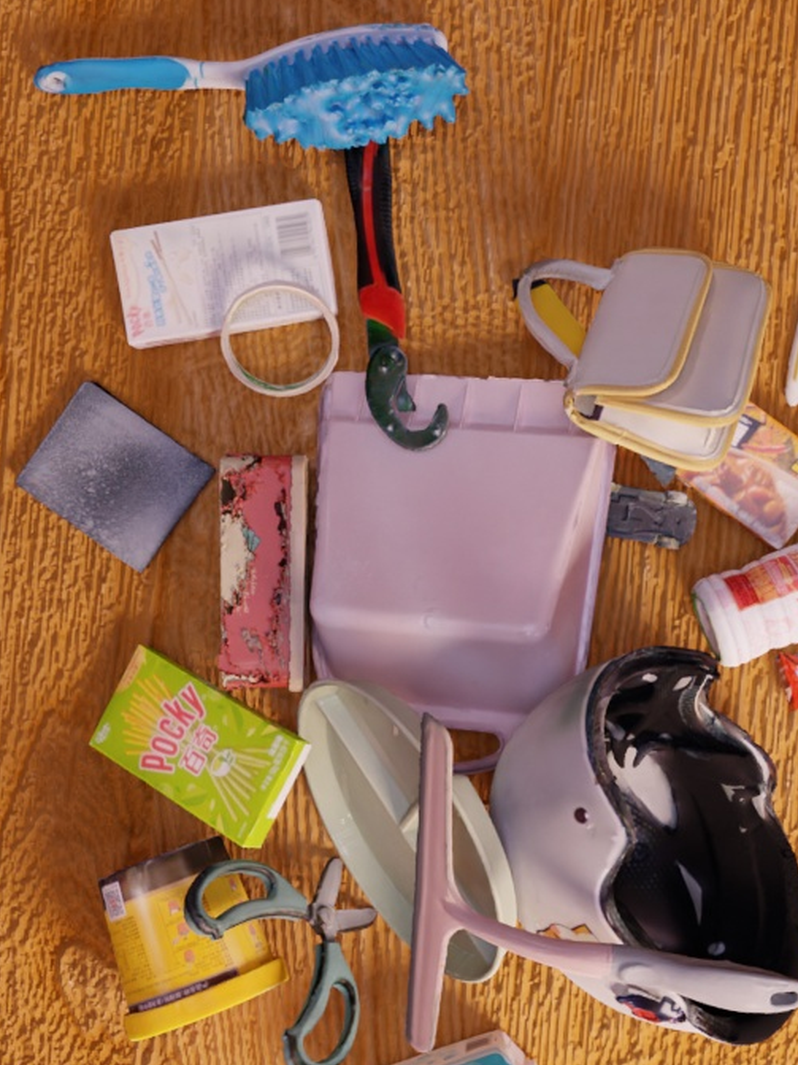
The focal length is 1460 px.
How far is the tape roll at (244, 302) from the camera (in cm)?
106.3
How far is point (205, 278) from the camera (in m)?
1.063
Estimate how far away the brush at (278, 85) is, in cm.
105.7
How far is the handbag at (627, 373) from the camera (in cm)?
101.2
